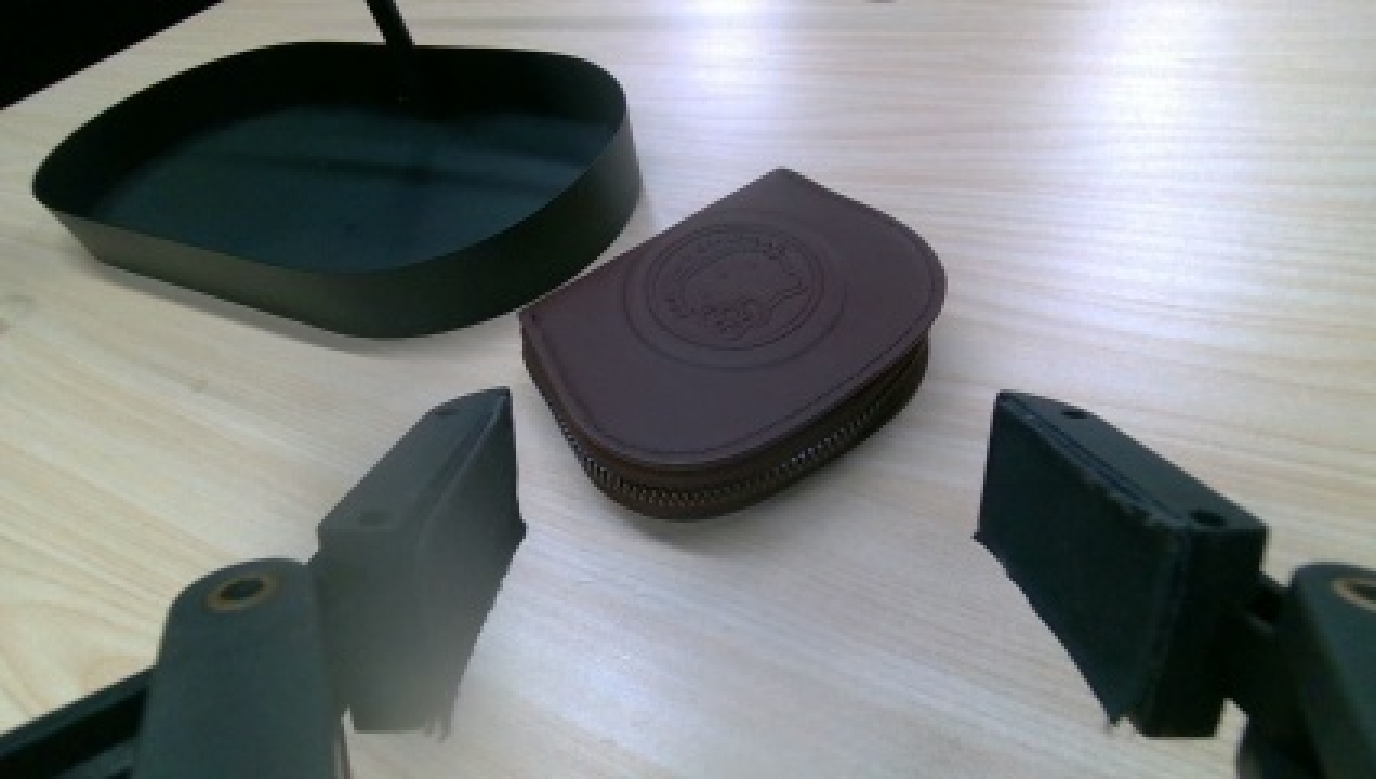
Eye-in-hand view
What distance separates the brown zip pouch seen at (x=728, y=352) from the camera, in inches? 7
